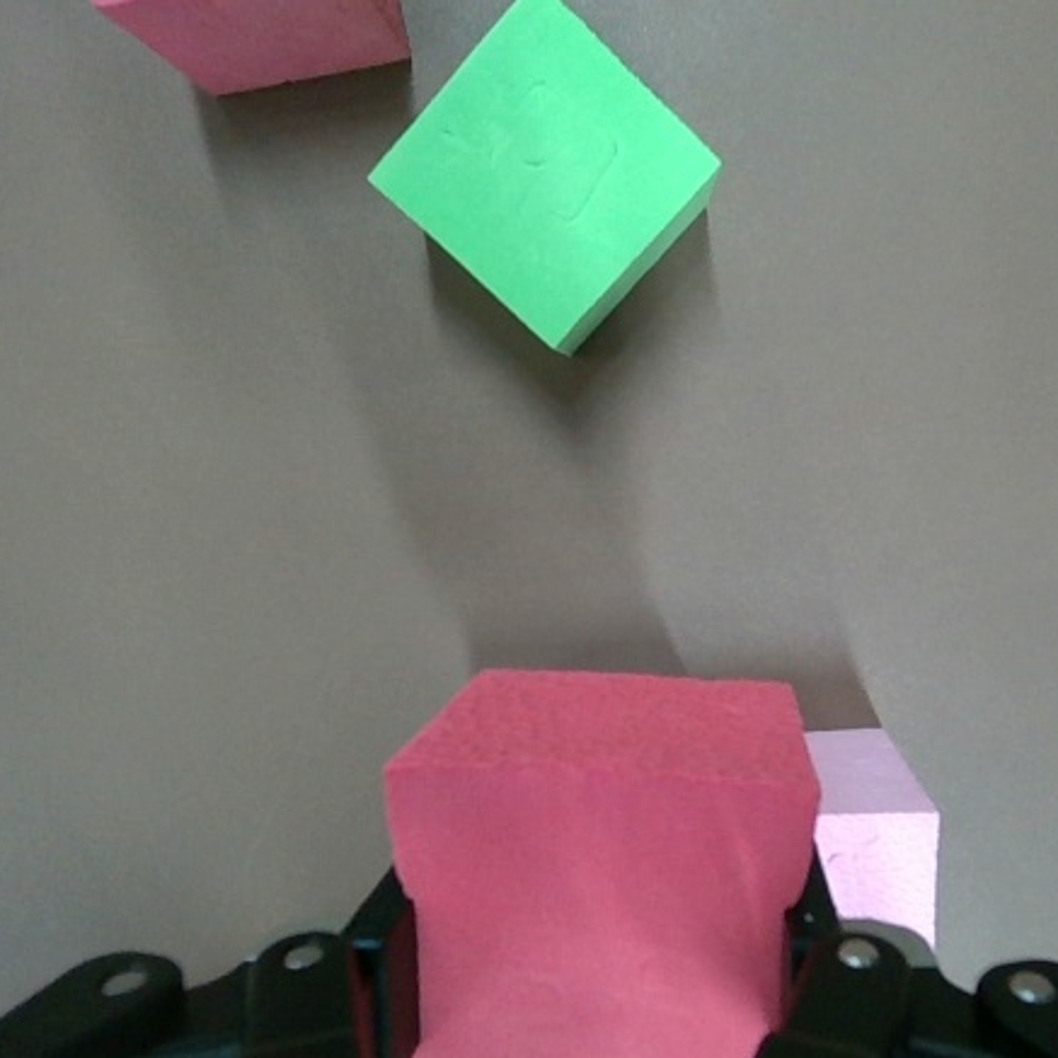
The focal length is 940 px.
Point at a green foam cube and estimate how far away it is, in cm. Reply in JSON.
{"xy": [545, 163], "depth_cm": 22.2}
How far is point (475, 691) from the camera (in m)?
0.166
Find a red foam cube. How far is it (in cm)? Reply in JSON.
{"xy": [604, 892], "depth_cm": 12.5}
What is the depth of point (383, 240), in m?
0.281
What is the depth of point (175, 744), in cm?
30.6
